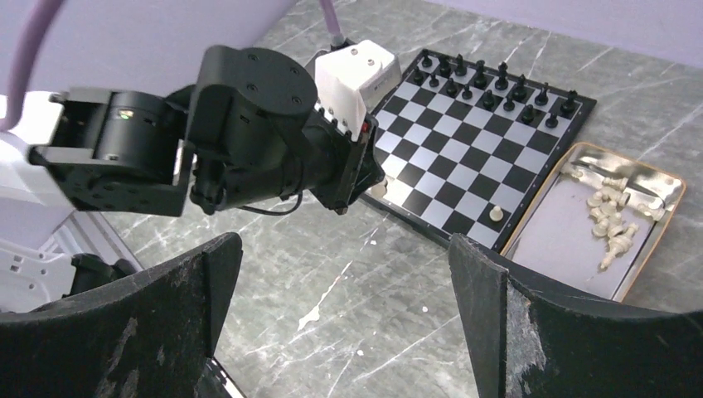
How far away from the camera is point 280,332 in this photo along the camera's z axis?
478mm

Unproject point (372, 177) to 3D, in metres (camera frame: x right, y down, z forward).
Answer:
(0.016, -0.021, 0.398)

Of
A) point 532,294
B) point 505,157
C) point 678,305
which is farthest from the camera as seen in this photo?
point 505,157

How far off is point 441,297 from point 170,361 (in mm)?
388

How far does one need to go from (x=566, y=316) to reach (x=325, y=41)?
755 millimetres

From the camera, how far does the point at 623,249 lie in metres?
0.40

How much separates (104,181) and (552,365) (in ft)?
0.83

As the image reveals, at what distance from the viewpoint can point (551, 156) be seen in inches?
18.36

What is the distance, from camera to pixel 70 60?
1.912 feet

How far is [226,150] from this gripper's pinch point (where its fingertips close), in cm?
13.1

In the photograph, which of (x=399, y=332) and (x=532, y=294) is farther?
(x=399, y=332)

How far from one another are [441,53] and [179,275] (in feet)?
1.97

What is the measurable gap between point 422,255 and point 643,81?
394 mm

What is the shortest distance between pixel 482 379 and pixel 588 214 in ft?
1.33

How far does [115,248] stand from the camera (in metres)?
0.63

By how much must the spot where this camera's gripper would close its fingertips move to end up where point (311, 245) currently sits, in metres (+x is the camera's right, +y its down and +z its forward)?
(-0.062, 0.051, 0.377)

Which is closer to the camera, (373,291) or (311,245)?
(373,291)

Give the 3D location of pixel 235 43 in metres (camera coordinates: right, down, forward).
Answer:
(-0.269, -0.337, 0.784)

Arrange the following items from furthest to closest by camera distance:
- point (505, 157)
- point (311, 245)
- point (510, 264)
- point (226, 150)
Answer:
point (311, 245), point (505, 157), point (226, 150), point (510, 264)

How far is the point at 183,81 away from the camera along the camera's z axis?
0.74 metres

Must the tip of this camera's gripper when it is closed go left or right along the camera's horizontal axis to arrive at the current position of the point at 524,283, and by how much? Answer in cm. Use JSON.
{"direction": "right", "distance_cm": 4.8}

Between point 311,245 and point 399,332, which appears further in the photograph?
point 311,245

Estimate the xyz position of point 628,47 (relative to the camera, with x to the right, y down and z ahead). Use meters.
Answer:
(0.398, -0.220, 0.523)

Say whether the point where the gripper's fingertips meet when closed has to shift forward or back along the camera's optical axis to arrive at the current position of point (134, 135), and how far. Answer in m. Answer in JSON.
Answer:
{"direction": "forward", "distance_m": 0.075}

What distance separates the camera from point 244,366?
47.0cm

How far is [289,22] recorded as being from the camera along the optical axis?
794mm

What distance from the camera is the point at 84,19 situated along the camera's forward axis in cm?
57.3
